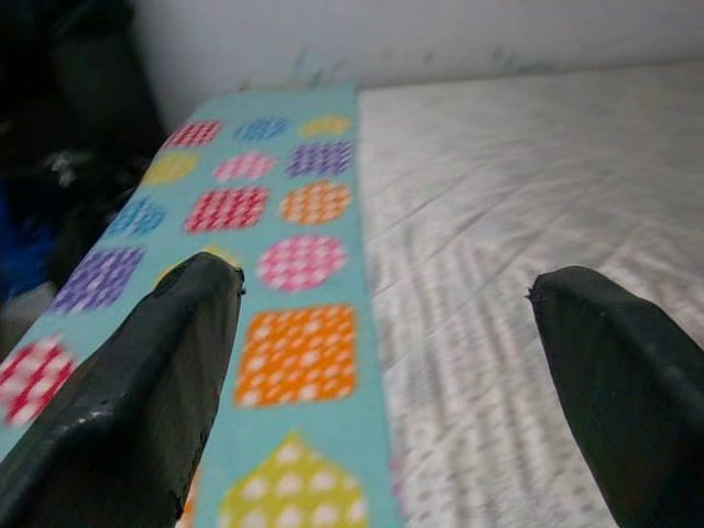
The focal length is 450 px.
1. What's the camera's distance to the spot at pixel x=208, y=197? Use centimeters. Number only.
83.1
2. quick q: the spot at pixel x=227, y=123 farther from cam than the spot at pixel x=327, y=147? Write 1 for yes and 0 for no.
1
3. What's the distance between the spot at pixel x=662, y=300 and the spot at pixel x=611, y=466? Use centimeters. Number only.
57.3
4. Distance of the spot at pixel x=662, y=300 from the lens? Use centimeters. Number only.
54.5
